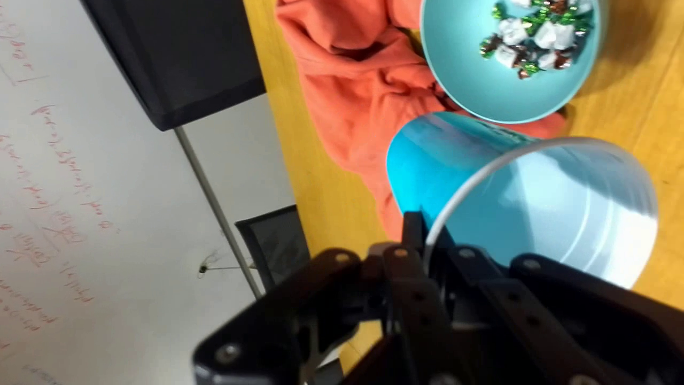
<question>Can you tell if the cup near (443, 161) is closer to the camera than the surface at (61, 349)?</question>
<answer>Yes.</answer>
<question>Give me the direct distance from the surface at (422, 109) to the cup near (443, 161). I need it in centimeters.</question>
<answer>30.9 centimeters.</answer>
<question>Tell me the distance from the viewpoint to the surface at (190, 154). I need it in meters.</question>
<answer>1.785 meters.</answer>
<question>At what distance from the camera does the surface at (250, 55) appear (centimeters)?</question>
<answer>100.1 centimeters.</answer>
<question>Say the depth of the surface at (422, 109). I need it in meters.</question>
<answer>0.455 meters.</answer>
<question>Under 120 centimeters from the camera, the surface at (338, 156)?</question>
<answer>Yes.</answer>
